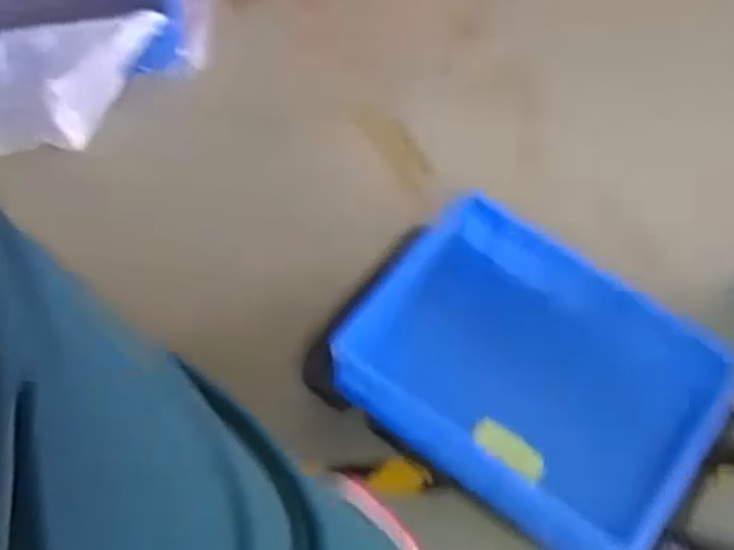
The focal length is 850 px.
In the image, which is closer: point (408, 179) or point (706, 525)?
point (706, 525)

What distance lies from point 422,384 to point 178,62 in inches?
27.02

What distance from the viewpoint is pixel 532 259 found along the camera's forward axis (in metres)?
1.078

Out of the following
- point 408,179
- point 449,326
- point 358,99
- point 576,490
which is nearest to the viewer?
point 576,490

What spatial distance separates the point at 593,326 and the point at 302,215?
0.555m

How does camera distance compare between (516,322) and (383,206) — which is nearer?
(516,322)

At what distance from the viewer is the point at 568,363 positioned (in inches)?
41.10

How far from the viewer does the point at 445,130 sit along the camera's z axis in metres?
1.555

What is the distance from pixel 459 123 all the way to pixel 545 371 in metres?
0.643

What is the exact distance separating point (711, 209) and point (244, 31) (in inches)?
34.87

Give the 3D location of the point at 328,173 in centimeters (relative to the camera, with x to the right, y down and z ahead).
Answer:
(-6.4, -17.0, 141.5)

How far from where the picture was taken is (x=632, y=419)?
0.998 meters

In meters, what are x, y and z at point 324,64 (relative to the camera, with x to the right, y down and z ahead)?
(-0.079, -0.391, 1.576)

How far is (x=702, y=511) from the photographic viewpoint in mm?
1051

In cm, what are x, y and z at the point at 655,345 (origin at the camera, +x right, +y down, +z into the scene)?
(34.5, 8.5, 101.1)

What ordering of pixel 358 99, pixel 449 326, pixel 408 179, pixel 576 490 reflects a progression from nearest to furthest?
pixel 576 490 < pixel 449 326 < pixel 408 179 < pixel 358 99

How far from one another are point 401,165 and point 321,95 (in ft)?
0.938

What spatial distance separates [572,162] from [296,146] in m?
0.497

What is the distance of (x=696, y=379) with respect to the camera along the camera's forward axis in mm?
983

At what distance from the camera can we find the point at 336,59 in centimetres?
157.6

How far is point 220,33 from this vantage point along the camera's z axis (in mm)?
1548

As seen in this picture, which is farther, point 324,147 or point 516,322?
point 324,147

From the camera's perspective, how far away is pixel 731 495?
1.031 m
